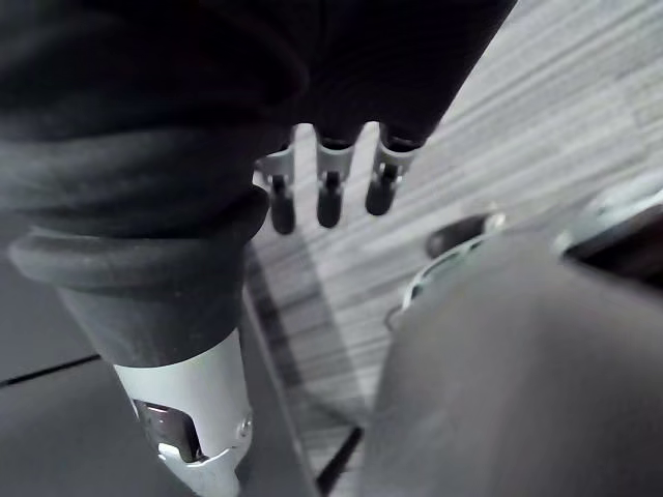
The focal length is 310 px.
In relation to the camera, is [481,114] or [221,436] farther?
[481,114]

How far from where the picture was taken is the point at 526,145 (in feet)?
1.581

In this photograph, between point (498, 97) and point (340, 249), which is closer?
point (498, 97)

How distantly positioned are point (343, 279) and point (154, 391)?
594 millimetres

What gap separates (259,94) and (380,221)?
571 mm

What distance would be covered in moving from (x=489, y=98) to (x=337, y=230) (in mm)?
343

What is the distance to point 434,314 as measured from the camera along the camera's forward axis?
0.163 metres

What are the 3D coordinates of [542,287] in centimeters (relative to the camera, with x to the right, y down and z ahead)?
(9.8, 1.3, 14.0)

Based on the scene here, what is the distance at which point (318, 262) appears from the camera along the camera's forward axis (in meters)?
0.681

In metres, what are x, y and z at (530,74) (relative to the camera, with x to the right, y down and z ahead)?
(0.313, -0.280, 0.475)

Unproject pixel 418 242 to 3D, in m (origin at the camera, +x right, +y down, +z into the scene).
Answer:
(0.172, -0.029, 0.575)

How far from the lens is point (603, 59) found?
0.430 meters

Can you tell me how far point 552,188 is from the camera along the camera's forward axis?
47.1cm

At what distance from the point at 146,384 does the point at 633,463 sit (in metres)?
0.121

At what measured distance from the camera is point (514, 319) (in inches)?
5.16

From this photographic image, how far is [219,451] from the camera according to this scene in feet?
0.274

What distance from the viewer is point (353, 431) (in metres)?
0.678

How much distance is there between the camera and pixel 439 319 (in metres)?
0.157

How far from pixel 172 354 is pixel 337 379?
0.669 meters

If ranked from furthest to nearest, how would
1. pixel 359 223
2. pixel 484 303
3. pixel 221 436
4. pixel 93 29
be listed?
pixel 359 223 > pixel 484 303 > pixel 221 436 > pixel 93 29

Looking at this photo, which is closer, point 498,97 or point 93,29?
point 93,29

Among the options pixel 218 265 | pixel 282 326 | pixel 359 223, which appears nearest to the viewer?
pixel 218 265

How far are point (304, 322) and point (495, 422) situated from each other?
627 mm
